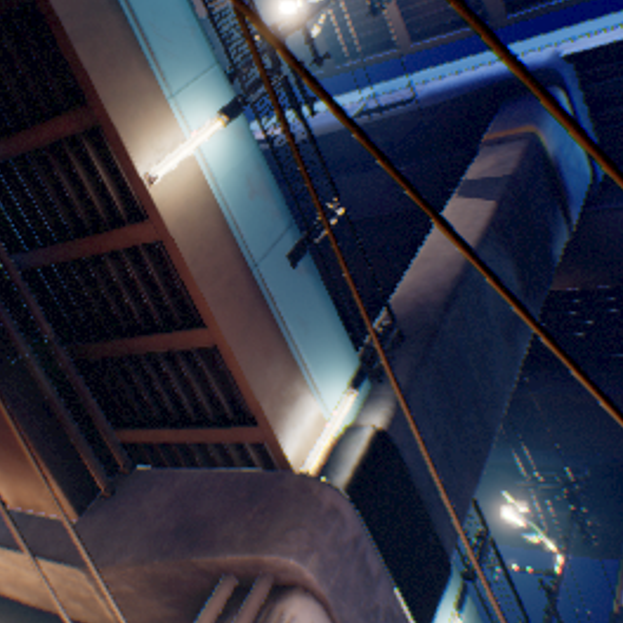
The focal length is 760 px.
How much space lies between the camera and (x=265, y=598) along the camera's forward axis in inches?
414

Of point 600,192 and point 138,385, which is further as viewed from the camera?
point 600,192

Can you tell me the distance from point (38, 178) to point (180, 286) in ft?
8.63

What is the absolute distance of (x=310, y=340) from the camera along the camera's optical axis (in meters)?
12.2

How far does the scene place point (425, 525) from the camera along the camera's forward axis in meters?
13.2

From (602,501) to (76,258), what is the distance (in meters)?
24.2

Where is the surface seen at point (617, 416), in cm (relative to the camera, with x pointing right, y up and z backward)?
(109, -36, -321)

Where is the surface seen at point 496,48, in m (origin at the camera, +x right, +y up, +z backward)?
(0.55, 0.82, -2.40)

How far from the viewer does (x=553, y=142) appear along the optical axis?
2100 centimetres

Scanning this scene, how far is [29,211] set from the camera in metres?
11.0

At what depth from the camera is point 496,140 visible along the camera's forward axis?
20.5 metres

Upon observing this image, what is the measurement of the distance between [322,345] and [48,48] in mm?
6245

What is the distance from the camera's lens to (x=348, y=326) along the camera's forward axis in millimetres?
32818

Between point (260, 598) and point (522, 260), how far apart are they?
10.8 m

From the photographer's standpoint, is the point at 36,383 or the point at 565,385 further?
the point at 565,385

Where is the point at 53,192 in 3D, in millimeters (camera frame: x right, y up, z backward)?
(-3818, 1756, -10520)

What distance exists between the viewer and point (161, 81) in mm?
9779

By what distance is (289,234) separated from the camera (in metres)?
12.0

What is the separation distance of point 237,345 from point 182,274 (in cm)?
132

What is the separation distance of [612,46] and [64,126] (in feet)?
58.2

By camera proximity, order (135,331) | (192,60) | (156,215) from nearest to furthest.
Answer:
(156,215) → (192,60) → (135,331)

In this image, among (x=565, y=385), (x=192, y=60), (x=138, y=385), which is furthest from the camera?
(x=565, y=385)

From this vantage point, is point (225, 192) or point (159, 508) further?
point (159, 508)
